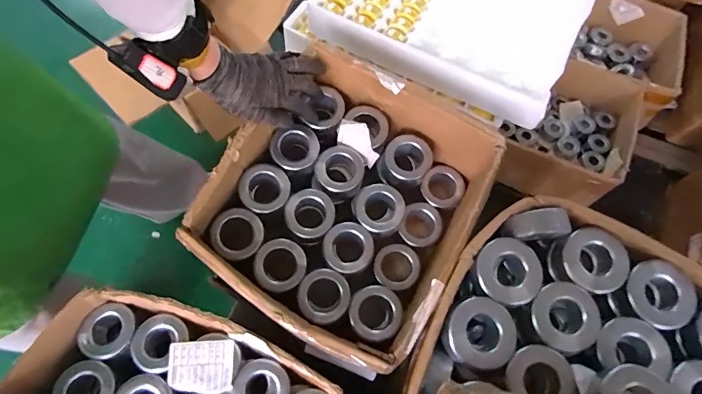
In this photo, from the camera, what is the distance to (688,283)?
48.4 cm

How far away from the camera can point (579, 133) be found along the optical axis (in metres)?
1.073

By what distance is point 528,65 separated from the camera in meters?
0.654

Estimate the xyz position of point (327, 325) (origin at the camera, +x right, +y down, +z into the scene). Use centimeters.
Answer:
(-3.0, 16.3, 50.8)

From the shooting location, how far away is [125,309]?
46.9 cm

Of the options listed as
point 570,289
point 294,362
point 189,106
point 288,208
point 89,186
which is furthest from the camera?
point 189,106

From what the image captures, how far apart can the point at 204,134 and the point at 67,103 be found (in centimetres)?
70.8

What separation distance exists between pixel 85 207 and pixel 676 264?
817 mm

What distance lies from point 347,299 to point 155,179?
0.501 m

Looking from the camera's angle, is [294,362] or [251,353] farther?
[251,353]

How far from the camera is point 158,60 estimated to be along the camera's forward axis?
40.5 centimetres

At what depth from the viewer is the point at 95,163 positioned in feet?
2.048

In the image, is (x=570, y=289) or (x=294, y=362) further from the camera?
(x=570, y=289)

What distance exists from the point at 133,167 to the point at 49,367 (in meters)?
0.417

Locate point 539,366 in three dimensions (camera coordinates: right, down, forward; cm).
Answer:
(21.1, 19.1, 45.3)

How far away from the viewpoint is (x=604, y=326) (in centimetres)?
48.1

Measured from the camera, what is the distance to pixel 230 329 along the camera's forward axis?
447 millimetres

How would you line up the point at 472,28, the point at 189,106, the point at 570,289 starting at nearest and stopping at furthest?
the point at 570,289, the point at 472,28, the point at 189,106

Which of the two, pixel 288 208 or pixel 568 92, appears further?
pixel 568 92

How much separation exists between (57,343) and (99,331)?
0.040 m

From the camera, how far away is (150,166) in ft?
2.615

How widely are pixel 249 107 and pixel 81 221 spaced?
35.4 centimetres

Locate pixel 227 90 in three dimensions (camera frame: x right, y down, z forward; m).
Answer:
(-0.147, -0.127, 0.481)
